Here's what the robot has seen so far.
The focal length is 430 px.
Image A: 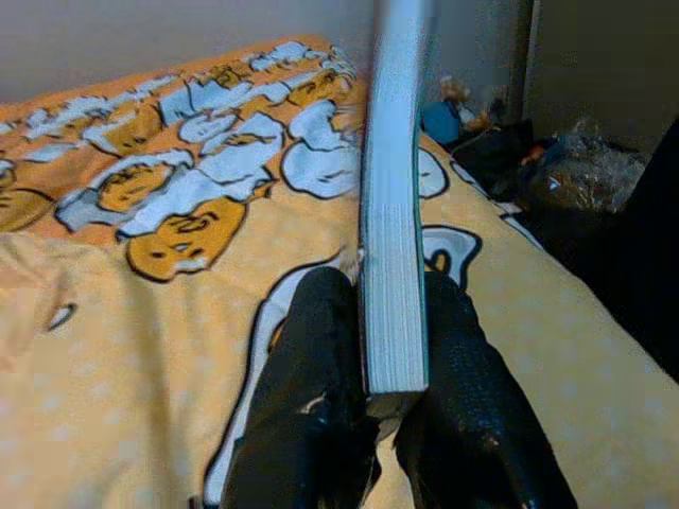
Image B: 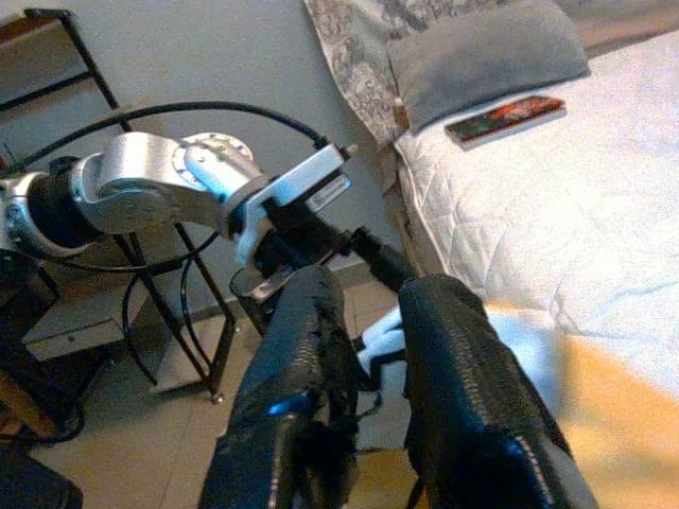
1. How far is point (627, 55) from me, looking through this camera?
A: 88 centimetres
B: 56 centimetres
A
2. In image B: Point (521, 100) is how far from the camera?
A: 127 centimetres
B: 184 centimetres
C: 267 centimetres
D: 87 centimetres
D
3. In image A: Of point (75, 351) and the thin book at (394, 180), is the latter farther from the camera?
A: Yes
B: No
B
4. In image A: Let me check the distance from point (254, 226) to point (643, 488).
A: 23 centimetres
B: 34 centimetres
B
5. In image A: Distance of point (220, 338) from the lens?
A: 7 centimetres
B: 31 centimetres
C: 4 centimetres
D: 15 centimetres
B
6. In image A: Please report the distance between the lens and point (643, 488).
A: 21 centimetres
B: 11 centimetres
A
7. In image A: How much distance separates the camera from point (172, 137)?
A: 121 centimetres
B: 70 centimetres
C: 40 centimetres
B
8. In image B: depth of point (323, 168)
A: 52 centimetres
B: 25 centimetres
B
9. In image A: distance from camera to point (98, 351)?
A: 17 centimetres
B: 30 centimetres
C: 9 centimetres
B
